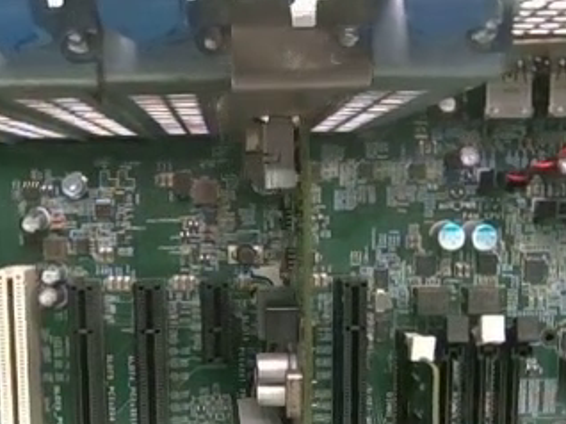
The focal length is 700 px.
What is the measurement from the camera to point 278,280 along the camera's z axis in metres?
0.22

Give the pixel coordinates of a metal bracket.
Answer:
(262, 45)

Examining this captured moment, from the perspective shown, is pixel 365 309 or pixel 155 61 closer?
pixel 155 61

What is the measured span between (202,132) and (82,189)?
42mm

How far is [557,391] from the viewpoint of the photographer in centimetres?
22.5

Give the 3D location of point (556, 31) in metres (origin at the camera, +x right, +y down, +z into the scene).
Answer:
(0.066, -0.044, 0.180)

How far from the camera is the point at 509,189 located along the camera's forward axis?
0.675 feet

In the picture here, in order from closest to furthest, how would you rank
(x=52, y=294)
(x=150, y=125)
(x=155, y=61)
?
(x=155, y=61), (x=150, y=125), (x=52, y=294)

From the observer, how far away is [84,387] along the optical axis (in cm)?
21.1

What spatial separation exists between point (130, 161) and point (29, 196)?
0.110ft

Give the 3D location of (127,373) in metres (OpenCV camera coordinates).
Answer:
(-0.049, 0.051, 0.215)

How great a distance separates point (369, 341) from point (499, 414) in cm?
4.7

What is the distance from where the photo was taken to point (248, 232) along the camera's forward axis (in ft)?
0.71

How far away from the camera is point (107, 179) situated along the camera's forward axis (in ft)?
0.70

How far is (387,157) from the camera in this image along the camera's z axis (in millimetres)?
220

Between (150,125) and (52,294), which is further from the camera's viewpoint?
(52,294)

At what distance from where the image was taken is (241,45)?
108 mm
